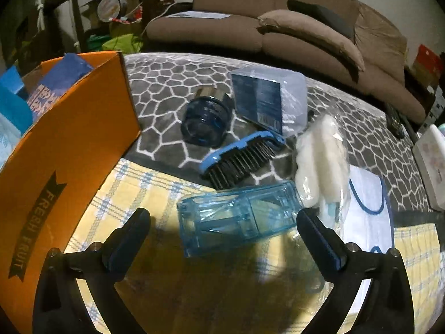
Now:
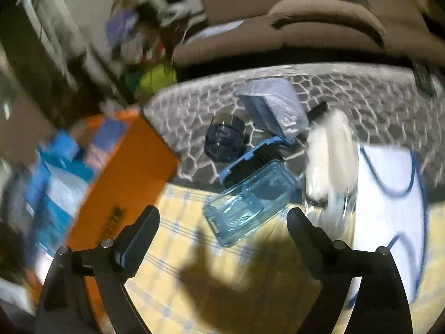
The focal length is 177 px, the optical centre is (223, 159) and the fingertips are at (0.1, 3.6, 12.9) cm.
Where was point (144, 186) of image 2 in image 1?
[93, 155]
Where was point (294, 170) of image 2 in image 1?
[278, 171]
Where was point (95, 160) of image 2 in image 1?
[39, 102]
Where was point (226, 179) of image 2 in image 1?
[210, 168]
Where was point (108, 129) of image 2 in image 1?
[67, 68]
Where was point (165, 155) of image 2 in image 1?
[129, 117]
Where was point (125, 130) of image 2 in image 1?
[90, 70]
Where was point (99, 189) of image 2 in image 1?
[35, 143]
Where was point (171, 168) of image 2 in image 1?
[132, 139]
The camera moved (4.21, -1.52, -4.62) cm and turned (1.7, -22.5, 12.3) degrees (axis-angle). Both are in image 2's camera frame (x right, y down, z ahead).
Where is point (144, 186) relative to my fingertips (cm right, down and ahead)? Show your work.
Same point in image 1: (93, 155)
Lens distortion: too large to triangulate
Depth by eye ≈ 19.6 cm
Right of the camera ≈ -9.4 cm
Down from the camera ≈ 3.3 cm
From the fingertips = (right, down, depth) − fingertips = (-9.4, 3.3, 19.6) − (0.1, 3.6, 12.9) = (-9.5, -0.3, 6.7) cm
If I closed now, would that point be between the fingertips? no
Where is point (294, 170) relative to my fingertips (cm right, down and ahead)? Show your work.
Same point in image 1: (278, 171)
Lens distortion: small
Corrected for the turn = (278, 171) rotated by (-1.7, 22.5, -12.3) degrees = (372, 156)
Disparity in x = 372 − 294 = 78 px
Pixels from centre = 372 − 223 = 149 px
Depth = (focal length × move right − pixels from centre × move ahead) ÷ disparity = (177 × 4.21 − 149 × (-4.62)) ÷ 78 = (745.17 − (-688.38)) ÷ 78 = 1433.55 ÷ 78 = 18.4 cm
Right of the camera ≈ 7.9 cm
Down from the camera ≈ 1.2 cm
From the fingertips = (right, down, depth) − fingertips = (7.9, 1.2, 18.4) − (0.1, 3.6, 12.9) = (7.8, -2.4, 5.5) cm
If I closed now, would that point be between the fingertips? no
